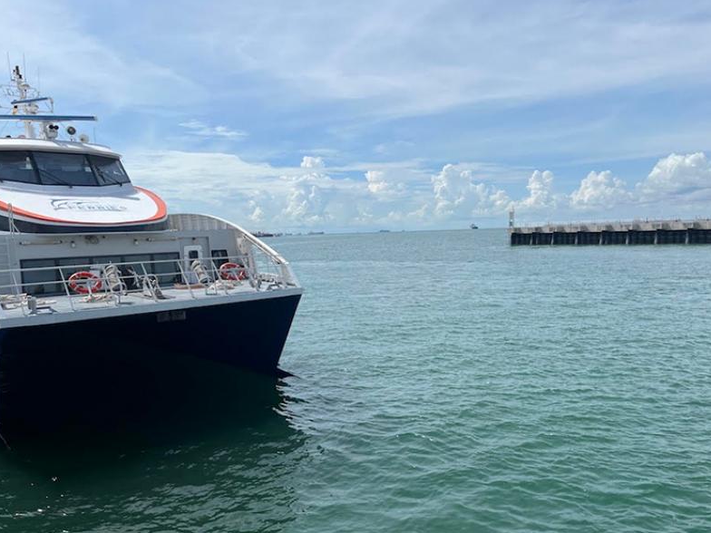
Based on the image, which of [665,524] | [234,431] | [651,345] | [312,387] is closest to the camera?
[665,524]

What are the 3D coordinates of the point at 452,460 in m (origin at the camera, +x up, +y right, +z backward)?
(-3.32, 1.65, -10.07)

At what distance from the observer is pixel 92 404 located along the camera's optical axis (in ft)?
37.6

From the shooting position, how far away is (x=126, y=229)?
44.5ft

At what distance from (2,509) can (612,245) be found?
79765mm

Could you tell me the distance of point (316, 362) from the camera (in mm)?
17843

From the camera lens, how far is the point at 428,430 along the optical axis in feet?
37.6

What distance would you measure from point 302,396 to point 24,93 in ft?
43.1

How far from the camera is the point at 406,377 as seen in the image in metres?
15.6

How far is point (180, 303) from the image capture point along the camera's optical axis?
35.6 ft

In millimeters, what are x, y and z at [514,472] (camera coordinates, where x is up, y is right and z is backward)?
(-3316, 2556, -9456)

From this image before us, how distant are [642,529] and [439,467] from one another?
10.3 feet

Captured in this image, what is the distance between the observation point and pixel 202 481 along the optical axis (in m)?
9.36

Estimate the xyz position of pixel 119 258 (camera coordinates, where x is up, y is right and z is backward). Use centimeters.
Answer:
(18, -551, -1371)

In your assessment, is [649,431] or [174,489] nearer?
[174,489]

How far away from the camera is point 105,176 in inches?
625

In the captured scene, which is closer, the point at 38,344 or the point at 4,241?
the point at 38,344

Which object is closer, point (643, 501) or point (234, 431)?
point (643, 501)

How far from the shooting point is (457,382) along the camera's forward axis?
14.9 metres

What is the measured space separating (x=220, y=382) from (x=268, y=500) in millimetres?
4754

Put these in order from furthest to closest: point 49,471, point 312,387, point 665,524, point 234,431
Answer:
1. point 312,387
2. point 234,431
3. point 49,471
4. point 665,524

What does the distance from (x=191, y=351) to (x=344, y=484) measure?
468cm

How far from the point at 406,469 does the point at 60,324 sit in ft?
20.5
